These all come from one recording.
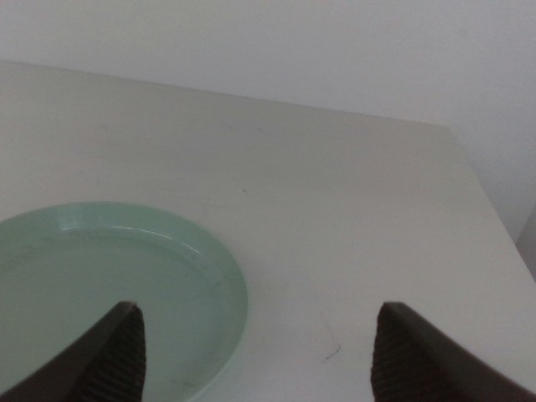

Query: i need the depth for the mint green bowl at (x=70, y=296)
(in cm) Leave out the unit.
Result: 31.1
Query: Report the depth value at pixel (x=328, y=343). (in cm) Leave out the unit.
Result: 31.8
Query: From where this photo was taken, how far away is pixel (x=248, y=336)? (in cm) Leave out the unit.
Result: 31.2
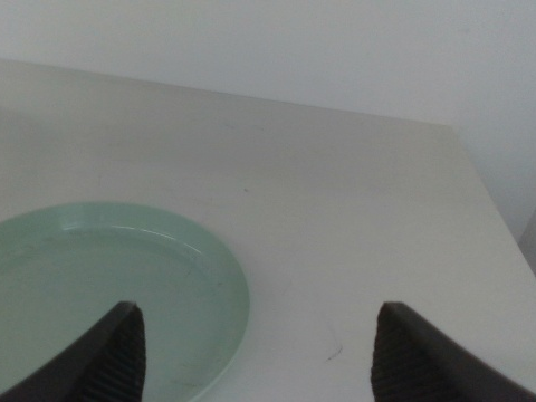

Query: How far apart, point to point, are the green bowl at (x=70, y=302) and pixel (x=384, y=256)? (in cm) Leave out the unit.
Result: 23.3
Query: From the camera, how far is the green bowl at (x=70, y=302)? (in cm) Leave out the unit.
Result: 30.8
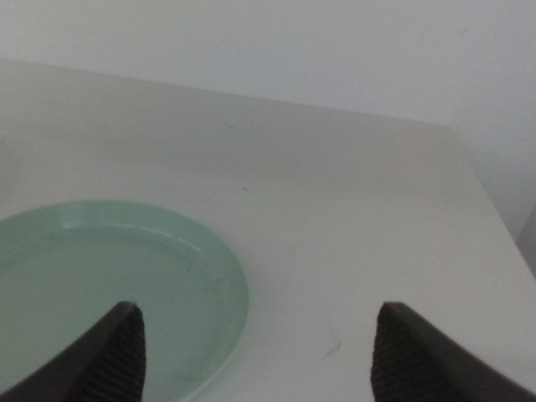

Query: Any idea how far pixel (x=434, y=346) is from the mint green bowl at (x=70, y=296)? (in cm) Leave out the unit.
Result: 26.6
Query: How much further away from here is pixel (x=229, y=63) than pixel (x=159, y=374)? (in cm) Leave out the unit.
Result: 34.0
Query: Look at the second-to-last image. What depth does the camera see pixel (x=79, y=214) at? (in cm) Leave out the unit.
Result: 36.4
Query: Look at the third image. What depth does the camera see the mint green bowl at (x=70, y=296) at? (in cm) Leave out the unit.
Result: 31.0
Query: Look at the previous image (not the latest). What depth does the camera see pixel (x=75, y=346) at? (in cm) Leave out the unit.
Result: 8.9
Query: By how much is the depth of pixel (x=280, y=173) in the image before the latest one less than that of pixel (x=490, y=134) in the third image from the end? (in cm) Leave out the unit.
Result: 16.4
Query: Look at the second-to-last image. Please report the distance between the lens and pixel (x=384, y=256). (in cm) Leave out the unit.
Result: 40.1
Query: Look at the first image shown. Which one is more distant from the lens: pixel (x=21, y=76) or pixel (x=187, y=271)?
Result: pixel (x=21, y=76)
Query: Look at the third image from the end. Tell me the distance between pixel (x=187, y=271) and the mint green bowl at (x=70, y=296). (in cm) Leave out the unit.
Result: 7.8
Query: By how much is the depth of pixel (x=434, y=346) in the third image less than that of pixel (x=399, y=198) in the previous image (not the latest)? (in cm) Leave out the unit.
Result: 38.6
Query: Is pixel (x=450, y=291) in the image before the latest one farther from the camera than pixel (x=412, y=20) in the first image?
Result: No.
